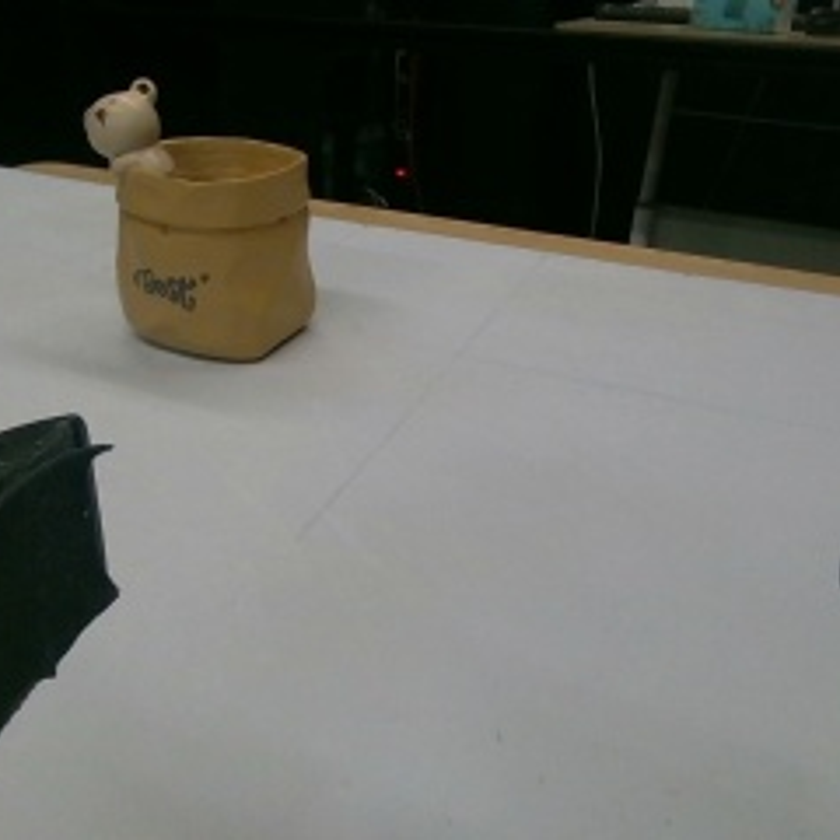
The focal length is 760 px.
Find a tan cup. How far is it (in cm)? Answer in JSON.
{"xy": [215, 285], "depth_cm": 30.2}
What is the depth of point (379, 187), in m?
2.09
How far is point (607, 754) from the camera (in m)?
0.17
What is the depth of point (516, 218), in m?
1.73
